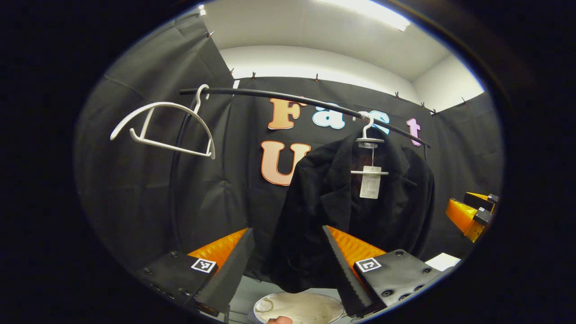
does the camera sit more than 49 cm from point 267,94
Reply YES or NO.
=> NO.
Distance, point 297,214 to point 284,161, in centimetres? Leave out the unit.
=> 61.9
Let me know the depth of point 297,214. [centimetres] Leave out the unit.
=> 35.6
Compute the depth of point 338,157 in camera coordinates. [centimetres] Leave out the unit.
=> 34.0
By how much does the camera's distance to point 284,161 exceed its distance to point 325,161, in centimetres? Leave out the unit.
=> 57.5
